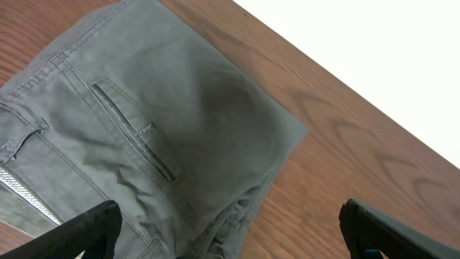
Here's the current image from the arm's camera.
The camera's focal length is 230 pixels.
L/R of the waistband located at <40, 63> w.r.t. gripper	left
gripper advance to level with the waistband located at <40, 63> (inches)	6
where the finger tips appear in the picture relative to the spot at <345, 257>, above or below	above
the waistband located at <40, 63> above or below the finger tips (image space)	above
